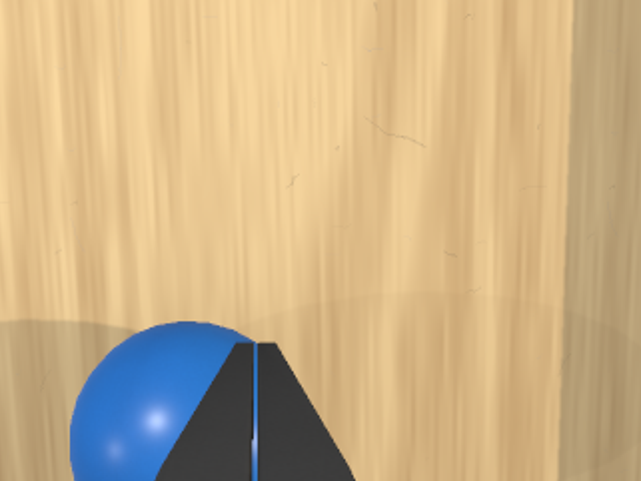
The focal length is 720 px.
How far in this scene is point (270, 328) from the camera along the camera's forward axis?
23.6 centimetres

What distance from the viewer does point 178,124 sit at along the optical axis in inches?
8.94

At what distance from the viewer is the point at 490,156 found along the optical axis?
23.8cm

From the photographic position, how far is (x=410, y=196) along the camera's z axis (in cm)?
23.6

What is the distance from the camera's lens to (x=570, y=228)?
0.24 meters

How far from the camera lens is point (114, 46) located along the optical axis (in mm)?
223

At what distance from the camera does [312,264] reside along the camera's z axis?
0.23 metres

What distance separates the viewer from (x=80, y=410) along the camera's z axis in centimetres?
18.5
